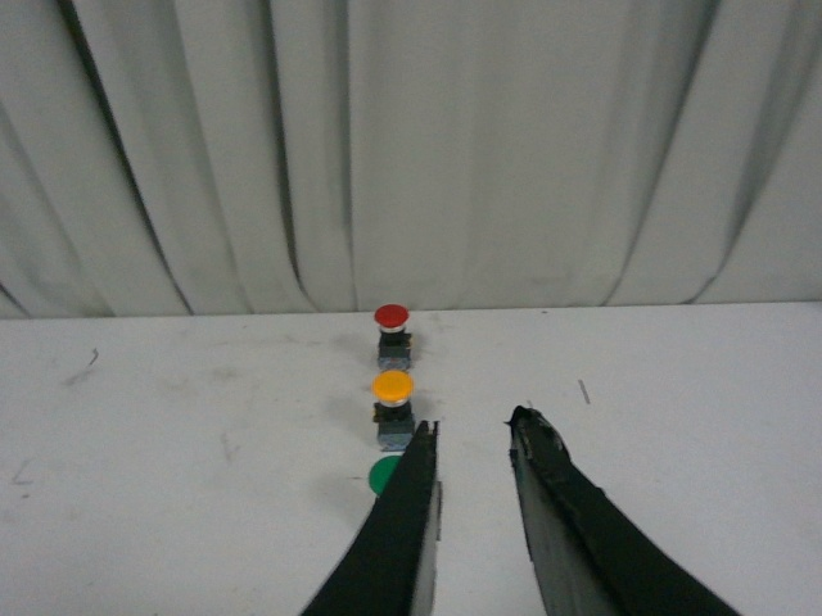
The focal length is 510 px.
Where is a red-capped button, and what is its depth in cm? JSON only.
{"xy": [392, 315], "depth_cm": 55.9}
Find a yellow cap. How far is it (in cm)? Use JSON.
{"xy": [392, 385], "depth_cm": 46.3}
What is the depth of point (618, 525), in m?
0.069
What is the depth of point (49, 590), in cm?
39.4
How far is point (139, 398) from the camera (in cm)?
57.1
